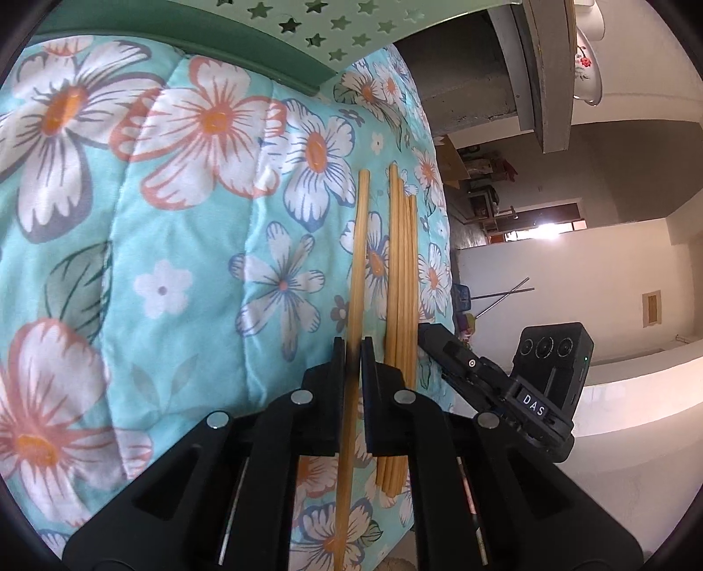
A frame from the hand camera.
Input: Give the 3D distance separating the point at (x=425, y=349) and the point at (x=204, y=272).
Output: 15.5 centimetres.
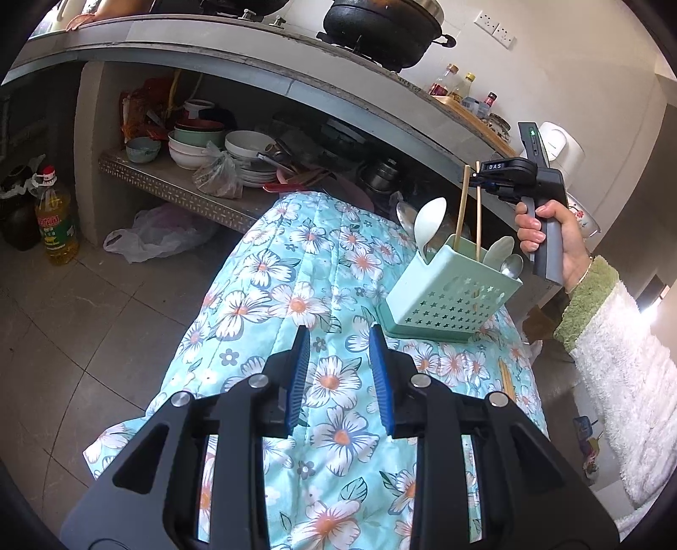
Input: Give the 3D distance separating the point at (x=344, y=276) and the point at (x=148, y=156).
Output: 64.8 centimetres.
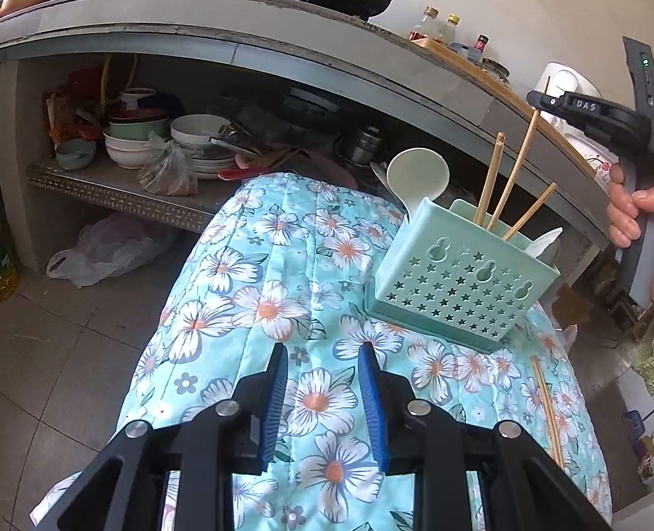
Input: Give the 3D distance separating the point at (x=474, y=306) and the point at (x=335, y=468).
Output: 22.4 centimetres.
